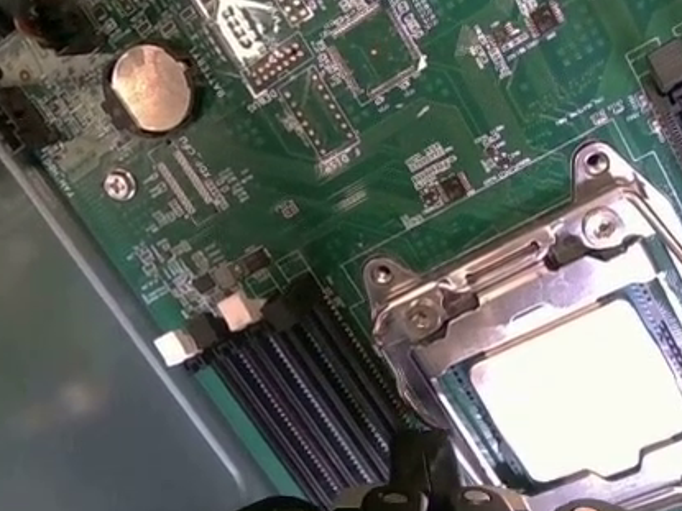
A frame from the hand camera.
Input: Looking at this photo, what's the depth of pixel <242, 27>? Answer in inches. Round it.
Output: 6 in
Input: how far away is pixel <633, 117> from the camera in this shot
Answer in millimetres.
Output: 136 mm
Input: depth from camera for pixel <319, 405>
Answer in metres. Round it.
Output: 0.17 m
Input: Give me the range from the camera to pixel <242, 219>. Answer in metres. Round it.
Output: 0.16 m
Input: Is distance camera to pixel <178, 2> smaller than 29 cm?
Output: yes
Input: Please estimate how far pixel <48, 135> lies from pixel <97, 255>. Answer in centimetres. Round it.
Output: 3 cm
